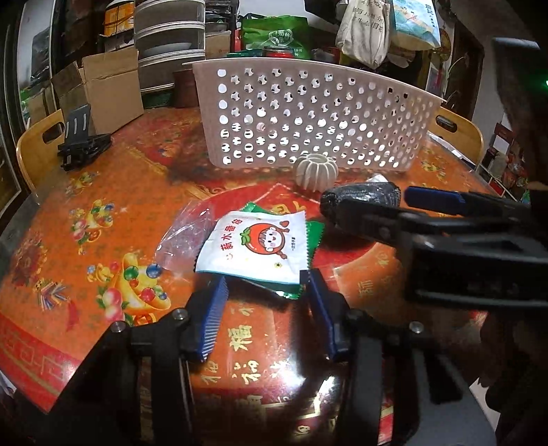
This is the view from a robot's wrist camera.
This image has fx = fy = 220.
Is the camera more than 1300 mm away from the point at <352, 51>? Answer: No
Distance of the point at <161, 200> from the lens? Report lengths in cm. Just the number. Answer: 19.5
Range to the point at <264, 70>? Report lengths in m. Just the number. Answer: 0.147
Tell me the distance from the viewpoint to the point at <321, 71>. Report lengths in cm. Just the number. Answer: 14.8
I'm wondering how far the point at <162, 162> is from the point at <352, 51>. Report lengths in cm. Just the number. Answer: 96.0
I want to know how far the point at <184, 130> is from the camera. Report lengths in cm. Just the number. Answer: 34.4
